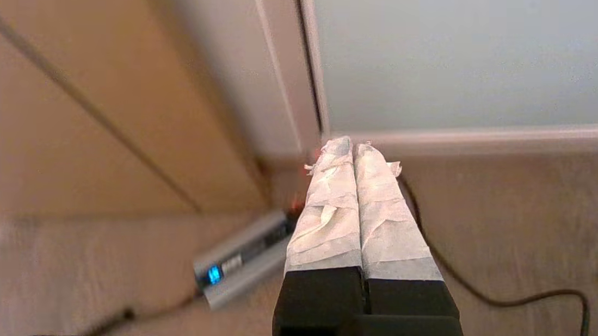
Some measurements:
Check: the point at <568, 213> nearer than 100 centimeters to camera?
Yep

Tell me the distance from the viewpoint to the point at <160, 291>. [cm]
Around 75.9 centimeters

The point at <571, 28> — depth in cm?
Around 50.7 centimeters

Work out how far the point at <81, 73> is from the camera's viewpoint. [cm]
Around 43.0 centimeters

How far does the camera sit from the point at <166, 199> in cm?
Around 74.7 centimeters

